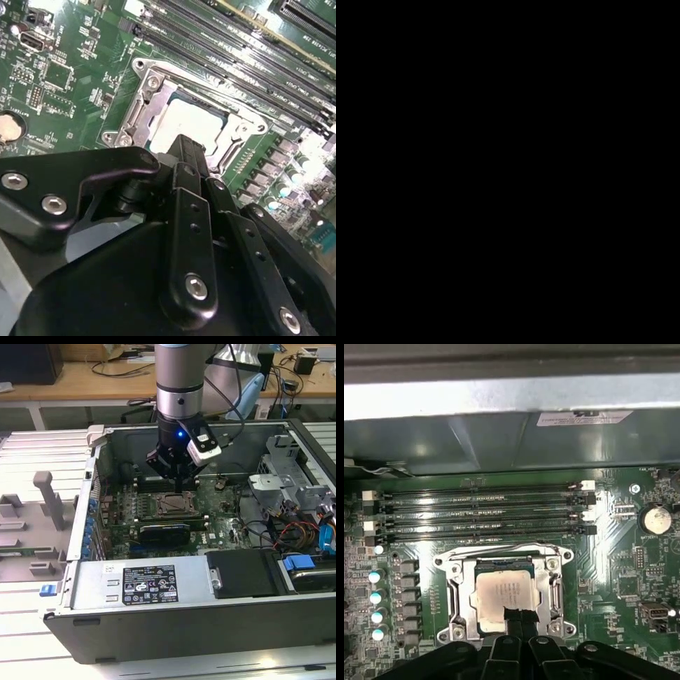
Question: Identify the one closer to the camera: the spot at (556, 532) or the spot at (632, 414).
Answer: spot at (632, 414)

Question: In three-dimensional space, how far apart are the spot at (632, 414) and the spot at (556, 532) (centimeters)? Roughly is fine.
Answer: 12

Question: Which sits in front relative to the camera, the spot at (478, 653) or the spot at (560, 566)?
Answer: spot at (478, 653)

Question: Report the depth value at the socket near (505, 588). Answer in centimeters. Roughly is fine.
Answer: 20

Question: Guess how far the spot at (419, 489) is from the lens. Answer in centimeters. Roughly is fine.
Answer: 20

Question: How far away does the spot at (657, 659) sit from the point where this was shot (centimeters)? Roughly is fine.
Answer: 21

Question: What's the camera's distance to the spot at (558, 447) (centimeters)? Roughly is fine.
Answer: 14

